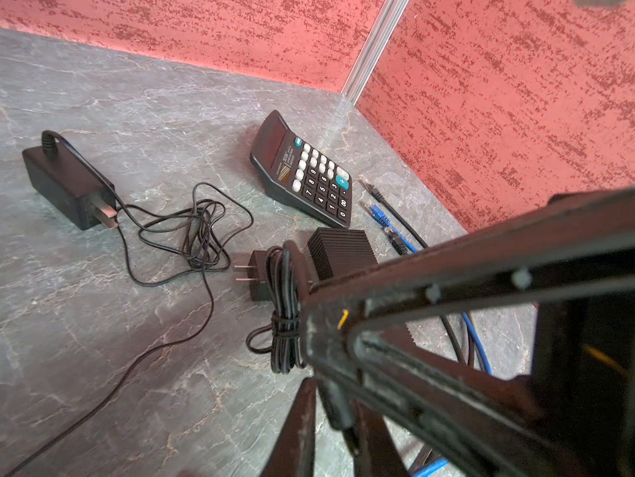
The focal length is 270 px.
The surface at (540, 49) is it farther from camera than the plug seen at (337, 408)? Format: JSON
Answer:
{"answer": true}
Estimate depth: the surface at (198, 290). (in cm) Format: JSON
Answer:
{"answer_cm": 22}
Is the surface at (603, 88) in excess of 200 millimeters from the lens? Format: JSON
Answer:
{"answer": true}
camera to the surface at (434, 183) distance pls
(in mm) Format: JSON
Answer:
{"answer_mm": 605}
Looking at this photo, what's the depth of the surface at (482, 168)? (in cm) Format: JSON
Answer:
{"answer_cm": 53}
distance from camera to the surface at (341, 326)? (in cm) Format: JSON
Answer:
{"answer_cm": 6}
